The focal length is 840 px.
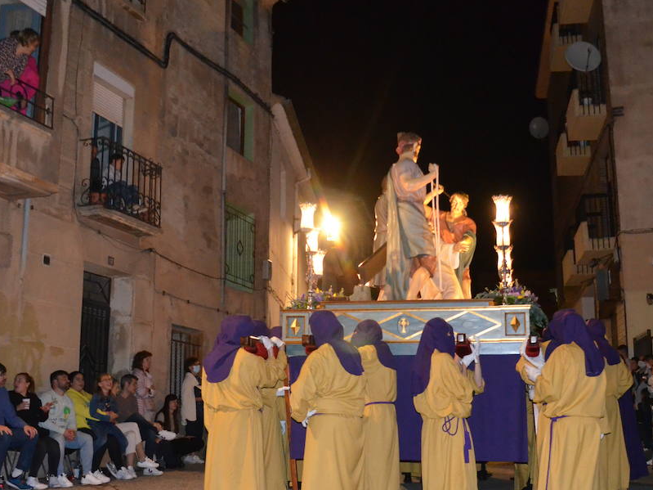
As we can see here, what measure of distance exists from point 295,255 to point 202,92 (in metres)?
7.74

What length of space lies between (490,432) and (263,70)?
14.4 metres

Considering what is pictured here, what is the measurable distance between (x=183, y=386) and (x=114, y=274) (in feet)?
7.68

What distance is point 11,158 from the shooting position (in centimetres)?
1146

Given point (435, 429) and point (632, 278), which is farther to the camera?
point (632, 278)

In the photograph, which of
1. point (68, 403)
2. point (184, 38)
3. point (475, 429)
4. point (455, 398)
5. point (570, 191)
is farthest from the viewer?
point (570, 191)

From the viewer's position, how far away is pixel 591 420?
22.5ft

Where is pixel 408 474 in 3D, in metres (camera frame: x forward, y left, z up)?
(11.59, -1.14, -3.20)

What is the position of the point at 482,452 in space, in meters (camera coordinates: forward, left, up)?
(8.59, -1.62, -2.15)

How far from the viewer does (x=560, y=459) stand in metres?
6.81

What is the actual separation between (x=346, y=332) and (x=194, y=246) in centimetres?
830

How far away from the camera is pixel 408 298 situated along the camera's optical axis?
33.6ft

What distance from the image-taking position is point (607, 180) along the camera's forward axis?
21347 mm

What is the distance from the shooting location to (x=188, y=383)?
14.3 m

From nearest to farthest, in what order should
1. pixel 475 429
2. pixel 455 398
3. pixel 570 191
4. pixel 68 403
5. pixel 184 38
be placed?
pixel 455 398, pixel 475 429, pixel 68 403, pixel 184 38, pixel 570 191

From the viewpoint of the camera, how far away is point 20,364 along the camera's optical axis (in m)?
12.2

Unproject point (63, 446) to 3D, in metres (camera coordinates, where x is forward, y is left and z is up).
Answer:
(11.09, 3.47, -2.66)

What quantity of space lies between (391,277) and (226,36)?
34.5 ft

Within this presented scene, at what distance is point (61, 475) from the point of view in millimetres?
10843

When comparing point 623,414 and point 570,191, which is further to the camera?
point 570,191

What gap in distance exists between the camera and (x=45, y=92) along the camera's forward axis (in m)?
12.5

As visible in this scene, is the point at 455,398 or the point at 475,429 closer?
the point at 455,398

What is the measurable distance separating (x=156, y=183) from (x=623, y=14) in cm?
1167
